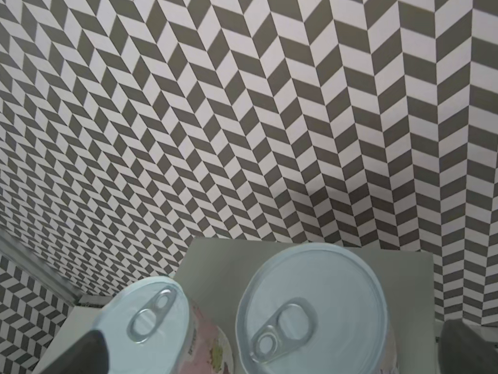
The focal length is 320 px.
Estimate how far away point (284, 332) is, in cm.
15.4
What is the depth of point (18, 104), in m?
0.45
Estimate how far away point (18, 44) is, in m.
0.38
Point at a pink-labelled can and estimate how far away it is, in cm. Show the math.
Pixel: (314, 332)
Edge pixels: (239, 352), (394, 333)
Size in the image = √((394 - 239)² + (352 - 333)²) = 156 px
Physical size ≈ 7.1 cm
Distance = focal length × physical size / size in the image = 320 × 7.1 / 156 = 14.6 cm
